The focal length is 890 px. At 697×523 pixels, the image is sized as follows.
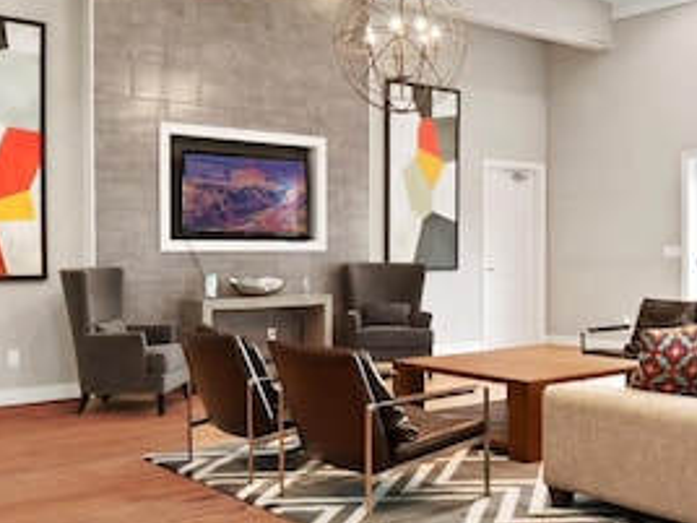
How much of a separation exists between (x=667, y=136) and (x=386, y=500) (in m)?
6.22

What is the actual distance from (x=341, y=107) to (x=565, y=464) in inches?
211

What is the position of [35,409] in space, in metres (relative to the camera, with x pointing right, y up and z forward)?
(-2.21, -1.06, 6.60)

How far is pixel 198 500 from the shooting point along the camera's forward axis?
13.6ft

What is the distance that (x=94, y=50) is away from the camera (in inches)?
277

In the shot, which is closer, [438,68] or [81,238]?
[81,238]

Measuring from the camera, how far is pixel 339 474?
4490 millimetres

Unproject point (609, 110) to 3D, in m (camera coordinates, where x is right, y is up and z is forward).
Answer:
(2.84, 1.63, 9.48)

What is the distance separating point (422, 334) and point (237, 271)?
1694 mm

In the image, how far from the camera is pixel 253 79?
7.90 metres

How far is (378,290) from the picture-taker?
8.35 metres

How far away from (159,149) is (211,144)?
49 cm

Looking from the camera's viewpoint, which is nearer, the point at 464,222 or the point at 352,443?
the point at 352,443

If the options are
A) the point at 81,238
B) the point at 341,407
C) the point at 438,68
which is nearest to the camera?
the point at 341,407

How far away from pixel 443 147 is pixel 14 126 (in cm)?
425

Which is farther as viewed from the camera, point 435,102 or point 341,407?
point 435,102

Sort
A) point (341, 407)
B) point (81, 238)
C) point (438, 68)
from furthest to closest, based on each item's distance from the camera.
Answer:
point (438, 68), point (81, 238), point (341, 407)

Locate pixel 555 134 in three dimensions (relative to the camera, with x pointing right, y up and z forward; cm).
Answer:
(238, 146, 1008)

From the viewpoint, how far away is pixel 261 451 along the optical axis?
509cm

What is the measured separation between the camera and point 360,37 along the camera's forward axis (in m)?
8.31

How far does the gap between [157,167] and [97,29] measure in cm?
112

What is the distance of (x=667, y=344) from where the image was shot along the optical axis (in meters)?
3.59

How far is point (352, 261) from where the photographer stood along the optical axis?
855 centimetres
